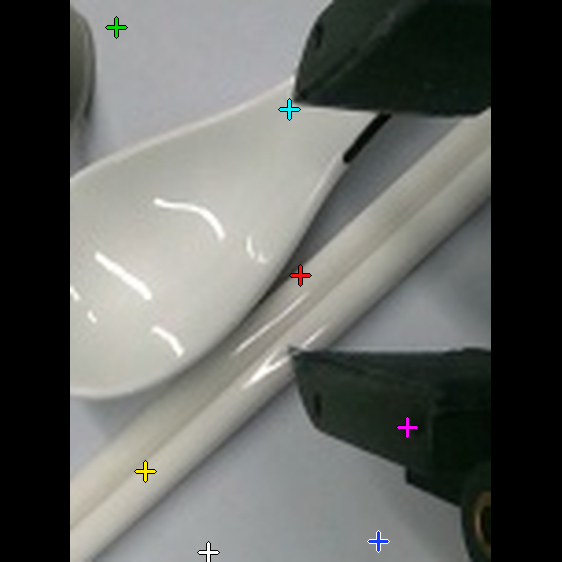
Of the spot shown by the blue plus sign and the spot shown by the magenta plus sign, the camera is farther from the spot shown by the blue plus sign.
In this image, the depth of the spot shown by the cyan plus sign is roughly 0.139 metres.
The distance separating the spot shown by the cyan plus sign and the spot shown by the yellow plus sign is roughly 0.073 metres.
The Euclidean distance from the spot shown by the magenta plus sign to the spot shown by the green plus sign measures 0.124 metres.
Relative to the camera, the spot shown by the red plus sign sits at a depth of 0.142 metres.
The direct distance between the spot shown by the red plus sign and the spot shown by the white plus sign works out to 0.053 metres.
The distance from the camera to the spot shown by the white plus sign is 0.146 metres.
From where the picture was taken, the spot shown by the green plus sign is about 0.169 metres away.
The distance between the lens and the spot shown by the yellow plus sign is 0.153 metres.
